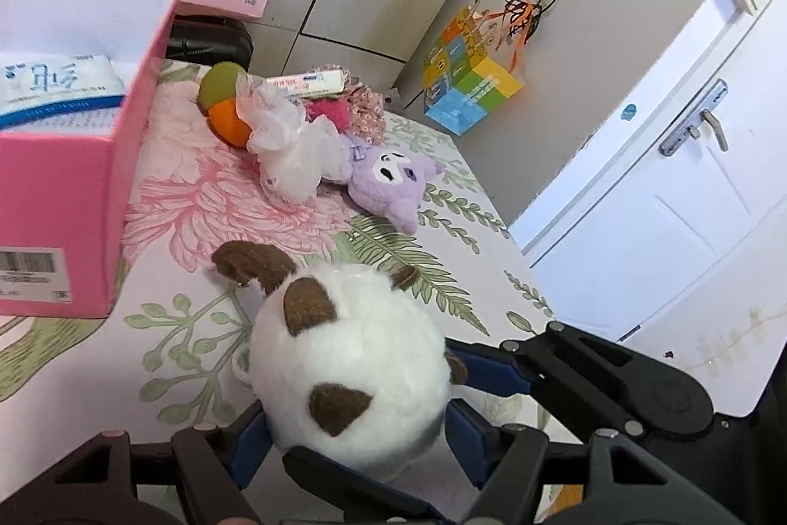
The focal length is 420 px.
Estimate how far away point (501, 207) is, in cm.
81.3
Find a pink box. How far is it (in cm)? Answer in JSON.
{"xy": [22, 194], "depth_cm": 10.7}
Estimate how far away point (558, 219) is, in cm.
78.9
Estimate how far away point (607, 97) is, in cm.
57.4
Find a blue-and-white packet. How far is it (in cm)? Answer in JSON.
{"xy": [44, 87], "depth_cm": 22.1}
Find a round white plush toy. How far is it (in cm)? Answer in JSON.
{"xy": [351, 366], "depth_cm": 12.8}
